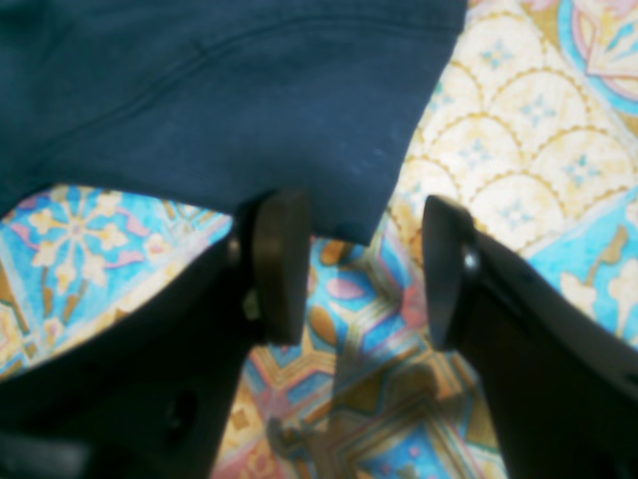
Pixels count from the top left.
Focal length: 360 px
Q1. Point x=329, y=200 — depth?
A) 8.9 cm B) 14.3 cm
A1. B

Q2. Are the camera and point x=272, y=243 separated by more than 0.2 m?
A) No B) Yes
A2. A

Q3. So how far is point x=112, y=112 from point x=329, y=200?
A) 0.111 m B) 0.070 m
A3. A

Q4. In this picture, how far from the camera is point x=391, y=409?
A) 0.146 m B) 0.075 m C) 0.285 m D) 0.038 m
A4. A

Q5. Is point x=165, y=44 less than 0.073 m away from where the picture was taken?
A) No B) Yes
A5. A

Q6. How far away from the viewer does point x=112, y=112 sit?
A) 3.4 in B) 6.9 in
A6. B

